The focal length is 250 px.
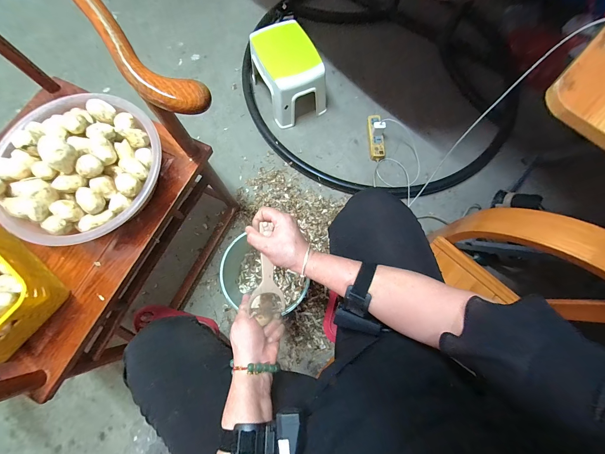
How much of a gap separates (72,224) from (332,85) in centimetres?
104.9

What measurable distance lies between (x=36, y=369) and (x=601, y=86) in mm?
960

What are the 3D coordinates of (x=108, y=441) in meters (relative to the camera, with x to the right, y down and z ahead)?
(-0.578, 0.638, 0.758)

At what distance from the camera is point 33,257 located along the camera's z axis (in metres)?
0.498

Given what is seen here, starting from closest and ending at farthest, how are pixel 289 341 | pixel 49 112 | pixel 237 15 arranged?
pixel 49 112 < pixel 289 341 < pixel 237 15

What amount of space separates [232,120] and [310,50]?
40.2cm

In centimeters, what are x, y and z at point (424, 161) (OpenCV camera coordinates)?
(48.9, -26.5, 102.4)

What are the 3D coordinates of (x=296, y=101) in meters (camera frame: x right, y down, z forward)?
(-0.023, -0.481, 0.976)

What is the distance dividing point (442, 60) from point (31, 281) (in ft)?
5.217

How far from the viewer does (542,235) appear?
0.401 metres

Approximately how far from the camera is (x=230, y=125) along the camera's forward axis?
1.062 m

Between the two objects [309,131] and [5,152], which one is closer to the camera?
[5,152]

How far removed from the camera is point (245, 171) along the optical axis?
39.42 inches

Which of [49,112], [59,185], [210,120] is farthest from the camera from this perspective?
[210,120]

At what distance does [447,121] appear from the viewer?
111.8 centimetres

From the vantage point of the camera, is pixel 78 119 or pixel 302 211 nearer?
pixel 78 119

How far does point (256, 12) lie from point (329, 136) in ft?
2.436

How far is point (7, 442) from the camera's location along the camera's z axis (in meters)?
0.754

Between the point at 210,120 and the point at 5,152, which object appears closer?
the point at 5,152

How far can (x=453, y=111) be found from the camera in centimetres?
111.6

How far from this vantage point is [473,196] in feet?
3.196

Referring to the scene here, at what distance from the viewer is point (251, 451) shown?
0.300 metres

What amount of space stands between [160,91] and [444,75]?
1246mm
